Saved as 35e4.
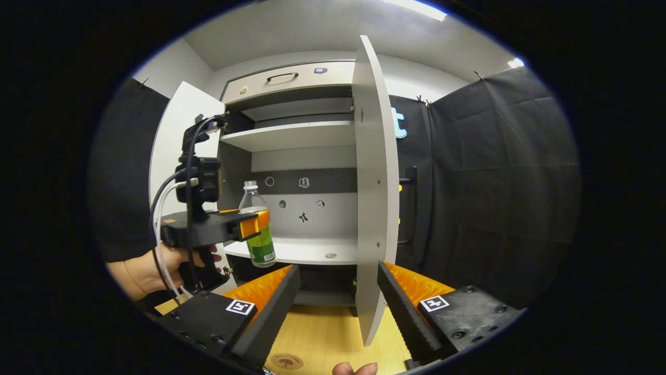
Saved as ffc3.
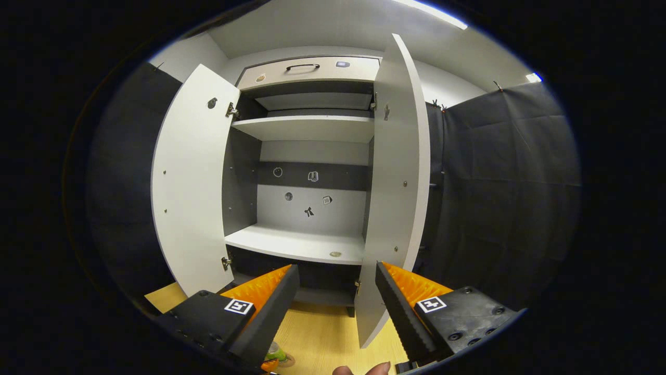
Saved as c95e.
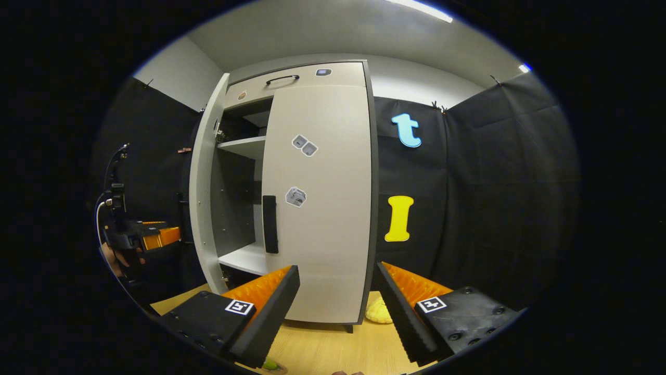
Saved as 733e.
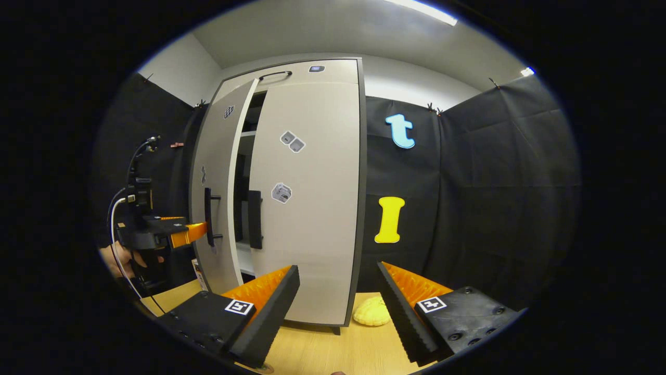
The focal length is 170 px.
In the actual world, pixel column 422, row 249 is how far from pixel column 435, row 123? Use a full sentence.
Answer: The Euclidean distance from pixel column 422, row 249 to pixel column 435, row 123 measures 40.5 inches.
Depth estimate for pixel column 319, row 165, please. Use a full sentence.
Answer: The z-distance from the camera to pixel column 319, row 165 is 13.7 inches.
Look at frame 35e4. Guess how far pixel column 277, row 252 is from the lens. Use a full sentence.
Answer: In camera coordinates, pixel column 277, row 252 has a depth of 20.0 inches.
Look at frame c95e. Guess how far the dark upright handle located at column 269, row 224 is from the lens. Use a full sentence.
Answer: The dark upright handle located at column 269, row 224 is at a depth of 13.1 inches.
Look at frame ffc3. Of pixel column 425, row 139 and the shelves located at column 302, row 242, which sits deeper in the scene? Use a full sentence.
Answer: Seen from the camera, of pixel column 425, row 139 and the shelves located at column 302, row 242 the further one is the shelves located at column 302, row 242.
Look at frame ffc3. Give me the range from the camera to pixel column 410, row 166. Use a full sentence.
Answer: From where the picture was taken, pixel column 410, row 166 is about 7.4 inches away.
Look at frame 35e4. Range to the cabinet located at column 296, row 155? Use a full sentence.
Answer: The camera sees the cabinet located at column 296, row 155 at a depth of 28.2 inches.
